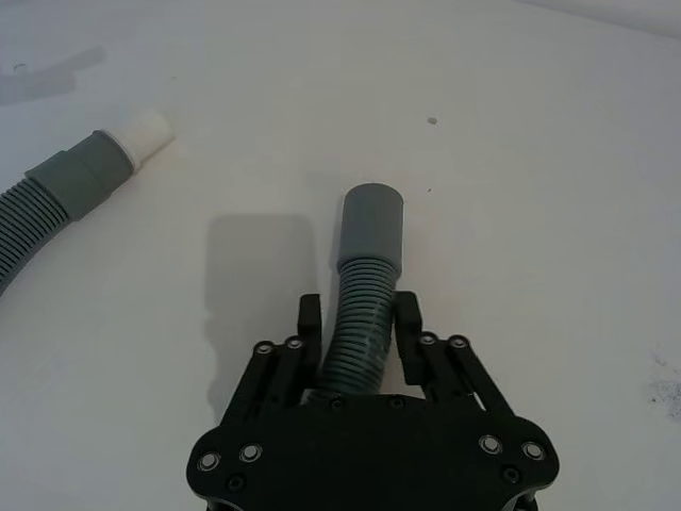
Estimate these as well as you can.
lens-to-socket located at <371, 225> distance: 182 millimeters
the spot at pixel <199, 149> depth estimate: 239 millimeters
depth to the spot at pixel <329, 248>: 211 millimeters
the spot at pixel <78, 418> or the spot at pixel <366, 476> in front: the spot at pixel <366, 476>
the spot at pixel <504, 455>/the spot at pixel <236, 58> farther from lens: the spot at pixel <236, 58>
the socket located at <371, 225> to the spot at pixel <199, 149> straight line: 120 millimeters
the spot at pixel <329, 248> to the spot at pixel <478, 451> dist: 128 millimeters
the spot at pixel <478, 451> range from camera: 102 millimeters
